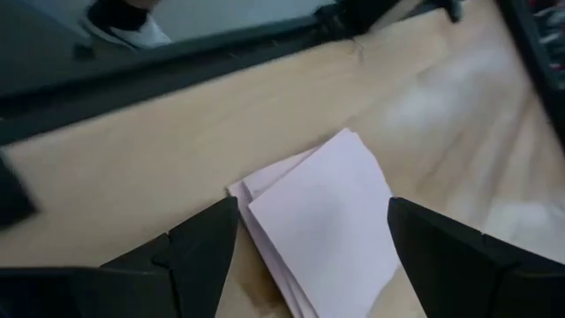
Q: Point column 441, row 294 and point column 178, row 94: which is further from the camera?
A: Point column 178, row 94 lies farther out.
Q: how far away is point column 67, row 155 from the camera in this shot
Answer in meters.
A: Looks like 0.074 metres.
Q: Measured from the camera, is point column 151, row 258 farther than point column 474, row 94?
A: No.
